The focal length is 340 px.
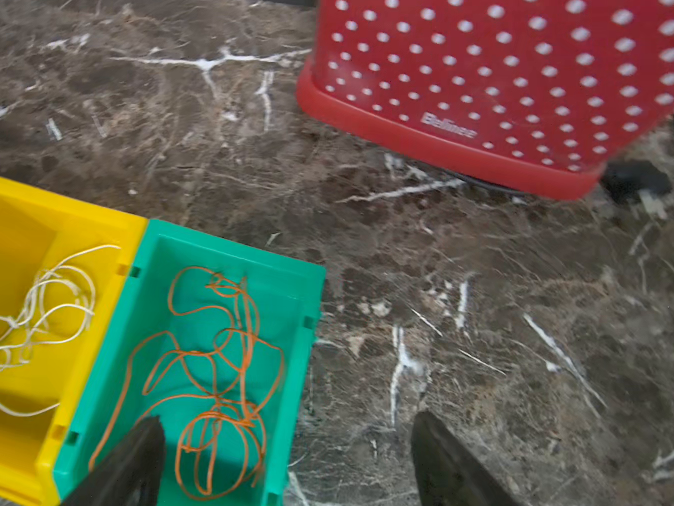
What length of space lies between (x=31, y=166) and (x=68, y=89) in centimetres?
8.5

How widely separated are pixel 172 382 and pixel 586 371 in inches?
13.22

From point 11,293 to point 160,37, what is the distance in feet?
0.903

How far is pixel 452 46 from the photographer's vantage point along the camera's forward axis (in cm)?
23.3

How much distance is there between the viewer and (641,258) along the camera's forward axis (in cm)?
35.5

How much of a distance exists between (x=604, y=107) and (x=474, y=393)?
0.689 feet

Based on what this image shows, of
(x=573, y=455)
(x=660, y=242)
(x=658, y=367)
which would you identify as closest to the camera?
(x=573, y=455)

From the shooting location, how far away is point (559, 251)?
343 millimetres

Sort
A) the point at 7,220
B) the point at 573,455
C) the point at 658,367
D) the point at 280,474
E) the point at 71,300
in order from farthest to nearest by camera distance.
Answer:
the point at 658,367 > the point at 573,455 > the point at 71,300 > the point at 7,220 > the point at 280,474

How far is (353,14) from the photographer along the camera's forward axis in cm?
23.3

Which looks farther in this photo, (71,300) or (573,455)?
(573,455)

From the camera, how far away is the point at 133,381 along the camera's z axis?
0.208 metres

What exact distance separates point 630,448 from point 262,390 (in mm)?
289

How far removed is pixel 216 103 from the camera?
0.323 meters

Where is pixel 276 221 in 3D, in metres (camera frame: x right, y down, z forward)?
(-0.057, -0.027, 0.302)

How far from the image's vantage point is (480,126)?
0.283 metres

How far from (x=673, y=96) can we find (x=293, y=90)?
278mm

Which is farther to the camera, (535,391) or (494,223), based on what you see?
(494,223)

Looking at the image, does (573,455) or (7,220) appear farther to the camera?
(573,455)

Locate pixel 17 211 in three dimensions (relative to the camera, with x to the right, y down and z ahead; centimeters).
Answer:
(-23.7, -2.8, 21.4)

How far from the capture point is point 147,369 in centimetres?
23.0

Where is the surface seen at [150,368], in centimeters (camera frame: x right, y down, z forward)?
(-14.1, 8.1, 23.7)

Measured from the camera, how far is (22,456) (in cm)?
19.4
